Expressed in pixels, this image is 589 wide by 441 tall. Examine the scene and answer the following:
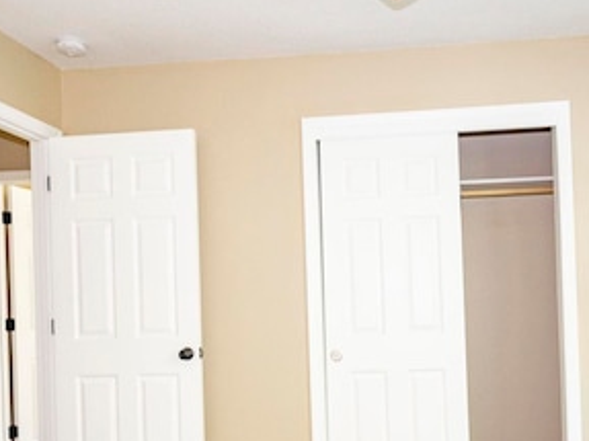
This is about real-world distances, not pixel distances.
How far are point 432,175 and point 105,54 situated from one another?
6.00 ft

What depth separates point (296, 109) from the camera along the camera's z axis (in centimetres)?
340

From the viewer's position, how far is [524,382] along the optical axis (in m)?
3.77

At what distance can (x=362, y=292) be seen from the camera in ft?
10.6

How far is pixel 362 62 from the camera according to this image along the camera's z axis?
11.0ft

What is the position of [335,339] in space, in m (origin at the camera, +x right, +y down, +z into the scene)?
(0.23, 0.64, 3.22)

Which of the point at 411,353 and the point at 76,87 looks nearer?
the point at 411,353

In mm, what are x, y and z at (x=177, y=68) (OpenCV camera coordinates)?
(-613, -808, 3595)

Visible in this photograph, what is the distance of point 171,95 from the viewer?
358 cm

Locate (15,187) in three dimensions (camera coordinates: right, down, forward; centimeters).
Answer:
(-199, -20, 482)

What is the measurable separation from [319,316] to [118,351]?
1059mm

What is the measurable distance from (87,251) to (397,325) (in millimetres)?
1674

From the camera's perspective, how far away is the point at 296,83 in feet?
11.2

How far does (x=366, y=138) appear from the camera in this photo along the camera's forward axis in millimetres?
3319

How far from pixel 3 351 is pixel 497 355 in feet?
11.3

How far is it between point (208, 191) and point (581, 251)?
201cm

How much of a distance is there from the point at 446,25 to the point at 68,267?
2.29m

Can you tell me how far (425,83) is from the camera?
10.7 ft

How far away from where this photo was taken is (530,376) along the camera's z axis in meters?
3.76
